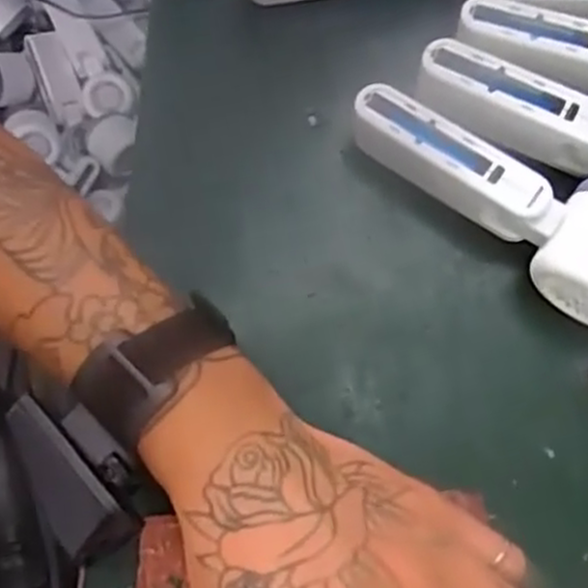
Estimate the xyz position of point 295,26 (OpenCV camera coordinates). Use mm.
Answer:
(1, -146, 411)

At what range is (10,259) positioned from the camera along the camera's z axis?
305 millimetres

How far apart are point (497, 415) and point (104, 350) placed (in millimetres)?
187

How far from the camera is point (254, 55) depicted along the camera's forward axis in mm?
413

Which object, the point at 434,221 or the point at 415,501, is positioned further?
the point at 434,221

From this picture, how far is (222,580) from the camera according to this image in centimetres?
27.0

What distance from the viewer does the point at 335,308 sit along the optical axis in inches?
14.80

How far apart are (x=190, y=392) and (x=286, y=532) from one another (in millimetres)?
62

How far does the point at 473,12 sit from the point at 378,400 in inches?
7.67

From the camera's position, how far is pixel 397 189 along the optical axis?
0.389 m

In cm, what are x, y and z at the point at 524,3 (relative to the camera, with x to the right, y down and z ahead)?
(11.3, -14.2, 36.4)

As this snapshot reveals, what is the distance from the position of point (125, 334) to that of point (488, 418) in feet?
0.582

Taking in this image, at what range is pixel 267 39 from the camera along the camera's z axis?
0.413 m

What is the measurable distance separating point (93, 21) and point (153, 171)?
0.463m

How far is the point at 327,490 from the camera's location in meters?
0.281

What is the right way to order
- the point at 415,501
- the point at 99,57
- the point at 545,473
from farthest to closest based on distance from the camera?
the point at 99,57
the point at 545,473
the point at 415,501

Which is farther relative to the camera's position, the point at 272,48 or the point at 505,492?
the point at 272,48

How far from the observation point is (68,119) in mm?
823

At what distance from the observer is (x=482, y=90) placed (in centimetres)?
35.4

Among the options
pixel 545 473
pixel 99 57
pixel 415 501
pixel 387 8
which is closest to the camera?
pixel 415 501

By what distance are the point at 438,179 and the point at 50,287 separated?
0.184 meters

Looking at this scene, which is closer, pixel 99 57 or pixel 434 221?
pixel 434 221

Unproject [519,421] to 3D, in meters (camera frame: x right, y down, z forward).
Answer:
(0.108, 0.060, 0.364)
